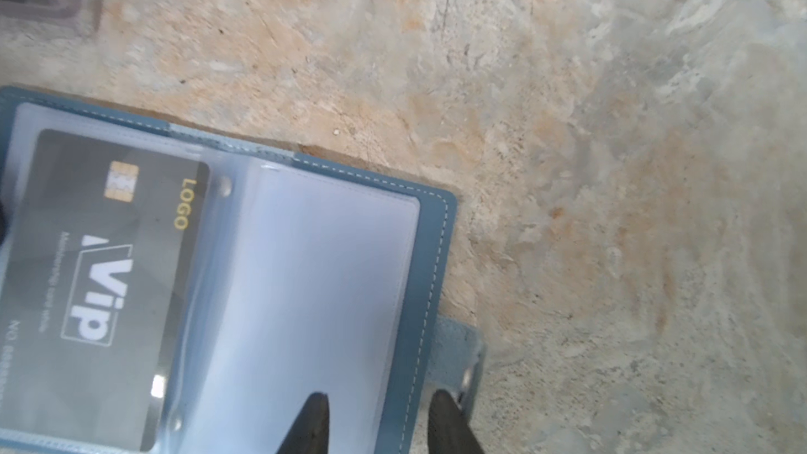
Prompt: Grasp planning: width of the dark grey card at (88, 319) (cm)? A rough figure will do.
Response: 6 cm.

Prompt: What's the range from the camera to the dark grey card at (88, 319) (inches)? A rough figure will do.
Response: 5 in.

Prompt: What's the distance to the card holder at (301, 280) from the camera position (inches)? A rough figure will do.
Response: 5 in.

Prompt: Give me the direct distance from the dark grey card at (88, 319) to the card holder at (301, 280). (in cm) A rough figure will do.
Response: 7 cm.

